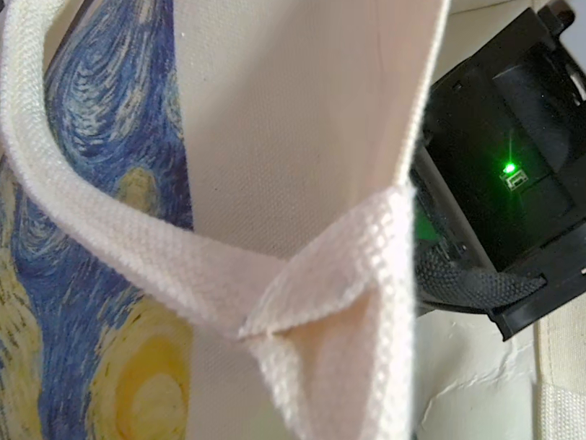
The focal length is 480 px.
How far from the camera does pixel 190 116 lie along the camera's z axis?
0.172 m

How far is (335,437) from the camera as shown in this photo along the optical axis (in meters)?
0.075

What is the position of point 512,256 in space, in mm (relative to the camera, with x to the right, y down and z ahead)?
(80, 12, 166)

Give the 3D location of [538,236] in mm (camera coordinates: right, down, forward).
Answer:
(87, 5, 160)

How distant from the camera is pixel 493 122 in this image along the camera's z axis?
169mm

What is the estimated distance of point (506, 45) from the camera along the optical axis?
16.8 cm

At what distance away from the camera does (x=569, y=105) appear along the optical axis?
156mm

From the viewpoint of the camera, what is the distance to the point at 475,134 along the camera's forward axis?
0.571 ft

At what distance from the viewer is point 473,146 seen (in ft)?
0.573

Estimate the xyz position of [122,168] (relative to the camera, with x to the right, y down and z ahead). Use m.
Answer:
(-0.058, -0.018, 0.183)

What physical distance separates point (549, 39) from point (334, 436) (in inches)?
5.95

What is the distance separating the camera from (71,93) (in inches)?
7.80

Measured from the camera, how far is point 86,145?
7.53 inches
